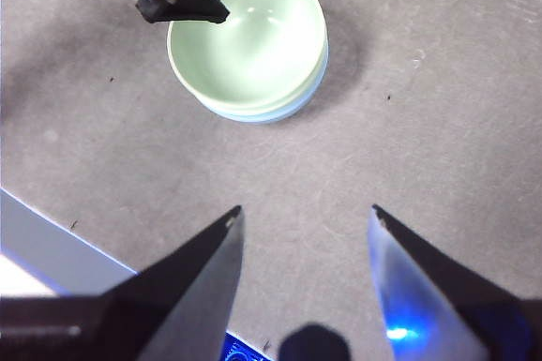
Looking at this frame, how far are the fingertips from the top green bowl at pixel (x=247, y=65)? 12.5 in in a straight line.
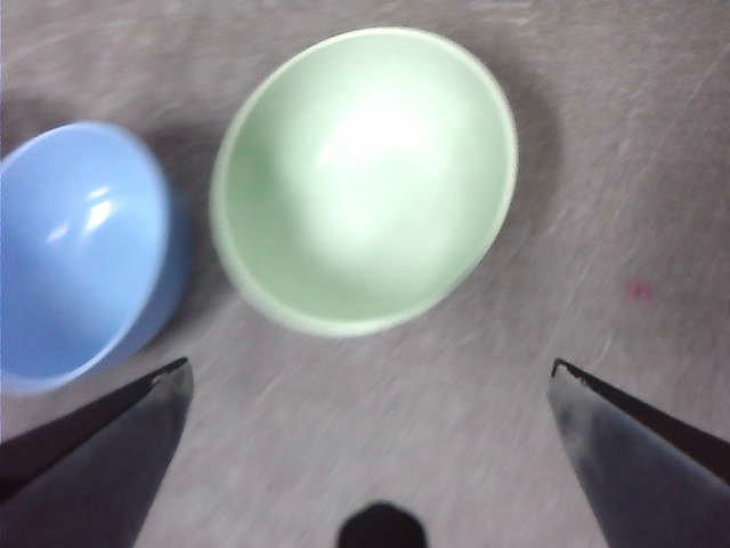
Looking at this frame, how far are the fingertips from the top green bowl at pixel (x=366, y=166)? 6.7 in in a straight line.
